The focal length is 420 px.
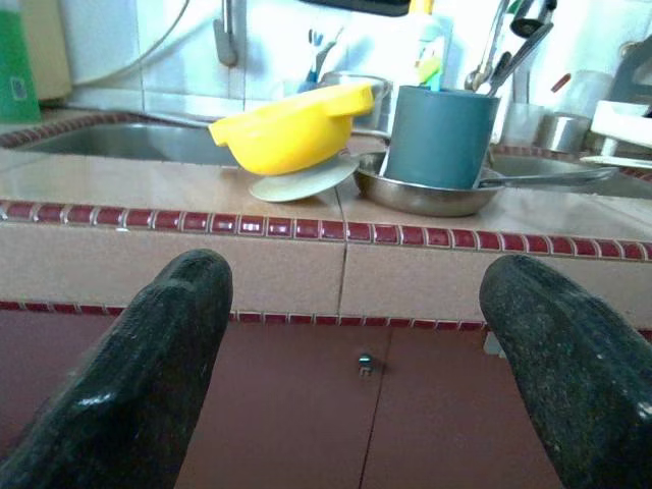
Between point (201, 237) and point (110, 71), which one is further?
point (110, 71)

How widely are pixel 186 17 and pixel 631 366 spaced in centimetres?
84.3

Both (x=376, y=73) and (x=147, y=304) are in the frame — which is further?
(x=376, y=73)

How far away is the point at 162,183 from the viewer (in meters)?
0.355

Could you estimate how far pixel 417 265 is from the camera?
303mm

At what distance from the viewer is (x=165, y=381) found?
6.3 centimetres

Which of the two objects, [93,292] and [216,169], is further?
[216,169]

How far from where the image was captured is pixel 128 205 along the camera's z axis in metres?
0.300

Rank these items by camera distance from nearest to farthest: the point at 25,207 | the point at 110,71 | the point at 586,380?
the point at 586,380
the point at 25,207
the point at 110,71

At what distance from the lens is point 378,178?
32.2 centimetres

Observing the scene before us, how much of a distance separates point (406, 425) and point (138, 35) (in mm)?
773

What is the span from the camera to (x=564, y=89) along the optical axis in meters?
0.772

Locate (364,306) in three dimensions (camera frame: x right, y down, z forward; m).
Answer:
(0.028, 0.049, 0.316)

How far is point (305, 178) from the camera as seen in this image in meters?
0.320

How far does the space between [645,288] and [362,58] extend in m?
0.622

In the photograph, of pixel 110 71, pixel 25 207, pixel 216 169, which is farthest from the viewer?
pixel 110 71

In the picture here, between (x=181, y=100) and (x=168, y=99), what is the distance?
0.025 m

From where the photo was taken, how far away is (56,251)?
0.285m

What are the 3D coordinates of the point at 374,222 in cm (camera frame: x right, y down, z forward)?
(3.5, -1.5, 31.0)

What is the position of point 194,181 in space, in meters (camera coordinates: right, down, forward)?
(-0.121, -0.055, 0.370)

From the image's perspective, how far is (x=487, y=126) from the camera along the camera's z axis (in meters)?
0.308

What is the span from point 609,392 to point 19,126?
666 millimetres
